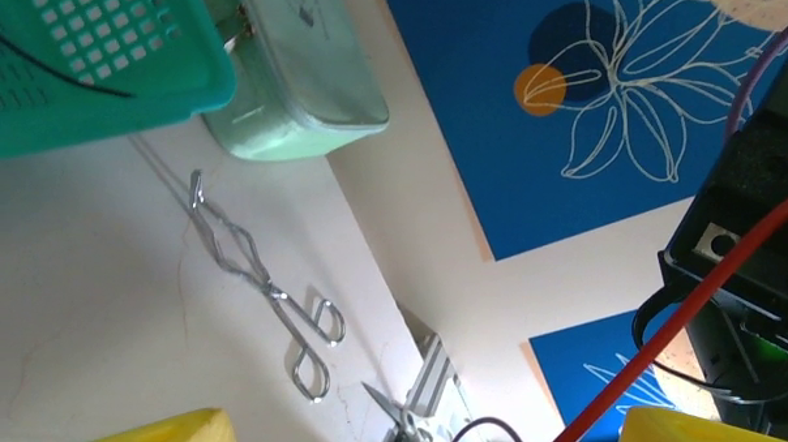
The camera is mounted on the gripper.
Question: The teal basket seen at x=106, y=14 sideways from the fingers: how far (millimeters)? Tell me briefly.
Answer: Close to 199mm left.

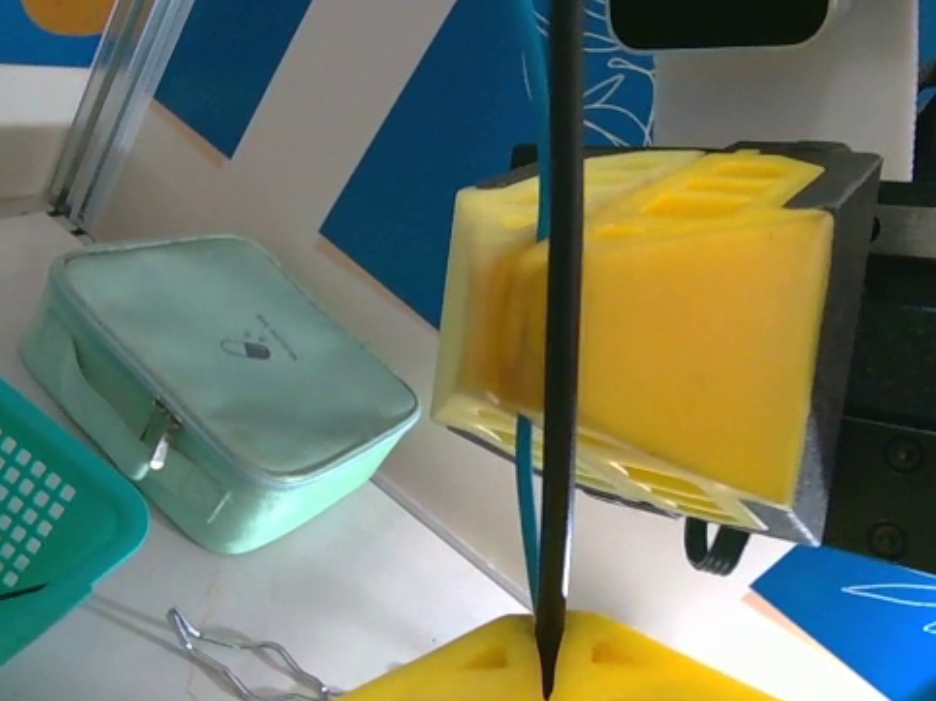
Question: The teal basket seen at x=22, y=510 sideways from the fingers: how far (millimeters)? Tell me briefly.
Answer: Close to 294mm left.

